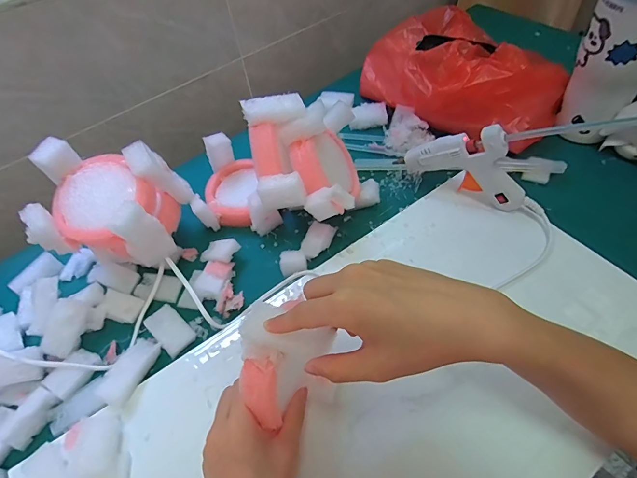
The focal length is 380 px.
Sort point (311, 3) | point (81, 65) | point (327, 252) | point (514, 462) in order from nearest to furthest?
point (514, 462) < point (327, 252) < point (81, 65) < point (311, 3)

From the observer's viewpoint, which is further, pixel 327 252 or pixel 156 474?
pixel 327 252

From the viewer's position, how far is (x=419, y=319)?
19.7 cm

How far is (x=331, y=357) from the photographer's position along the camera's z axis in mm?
227

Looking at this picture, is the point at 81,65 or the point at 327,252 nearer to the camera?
the point at 327,252

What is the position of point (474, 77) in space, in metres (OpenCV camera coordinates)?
(0.190, -0.198, 0.462)

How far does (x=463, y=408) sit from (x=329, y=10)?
713 millimetres

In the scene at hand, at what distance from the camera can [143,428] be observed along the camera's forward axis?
0.352m

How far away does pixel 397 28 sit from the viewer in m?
0.625

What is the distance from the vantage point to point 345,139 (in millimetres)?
571

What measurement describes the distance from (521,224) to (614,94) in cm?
20.0

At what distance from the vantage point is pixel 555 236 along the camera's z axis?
1.412 feet

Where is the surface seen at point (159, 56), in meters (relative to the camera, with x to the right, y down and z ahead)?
(-0.248, -0.284, 0.588)

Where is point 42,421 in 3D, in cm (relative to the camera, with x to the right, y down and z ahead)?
(-27.1, 17.9, 37.0)

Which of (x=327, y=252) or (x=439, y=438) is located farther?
(x=327, y=252)

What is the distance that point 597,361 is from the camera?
9.31 inches

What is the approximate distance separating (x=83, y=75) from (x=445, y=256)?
0.560m

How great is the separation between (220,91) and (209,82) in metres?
0.027

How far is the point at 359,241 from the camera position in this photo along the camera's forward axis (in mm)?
455

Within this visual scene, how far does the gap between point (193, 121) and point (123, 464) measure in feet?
1.800

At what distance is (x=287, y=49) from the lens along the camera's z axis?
0.717 m

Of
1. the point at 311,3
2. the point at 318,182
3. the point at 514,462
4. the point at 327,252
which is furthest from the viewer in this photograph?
the point at 311,3

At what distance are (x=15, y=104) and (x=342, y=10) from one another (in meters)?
0.578
